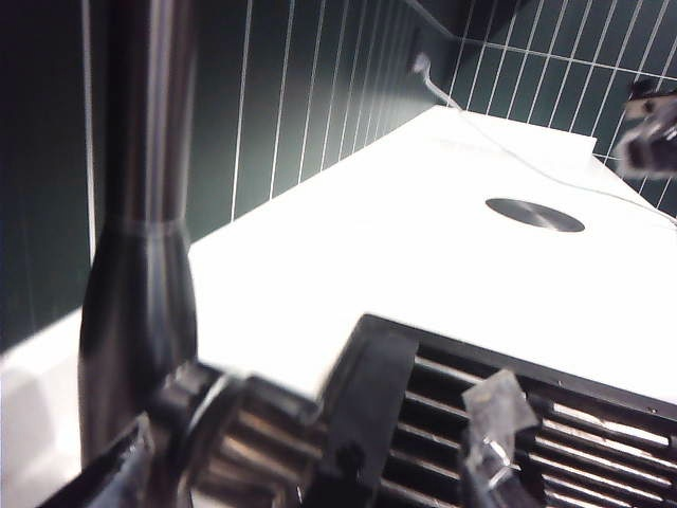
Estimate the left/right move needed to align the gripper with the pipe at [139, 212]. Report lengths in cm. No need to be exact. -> Left 6 centimeters
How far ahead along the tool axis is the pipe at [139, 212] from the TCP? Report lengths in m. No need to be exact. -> 0.07 meters
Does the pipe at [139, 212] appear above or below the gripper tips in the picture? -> Above
